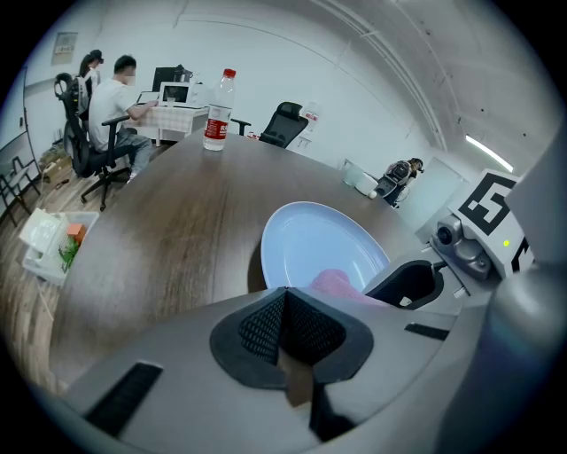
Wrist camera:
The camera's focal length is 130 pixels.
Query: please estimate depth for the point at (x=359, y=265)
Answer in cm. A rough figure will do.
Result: Around 22 centimetres
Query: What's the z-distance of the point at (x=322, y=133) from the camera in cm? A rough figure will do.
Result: Around 224 centimetres
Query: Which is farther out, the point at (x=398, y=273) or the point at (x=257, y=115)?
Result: The point at (x=257, y=115)
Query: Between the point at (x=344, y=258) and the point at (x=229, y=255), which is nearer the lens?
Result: The point at (x=229, y=255)
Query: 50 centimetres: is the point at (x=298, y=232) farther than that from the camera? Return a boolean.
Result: False
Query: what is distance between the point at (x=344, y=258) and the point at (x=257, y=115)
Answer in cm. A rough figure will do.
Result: Around 266 centimetres
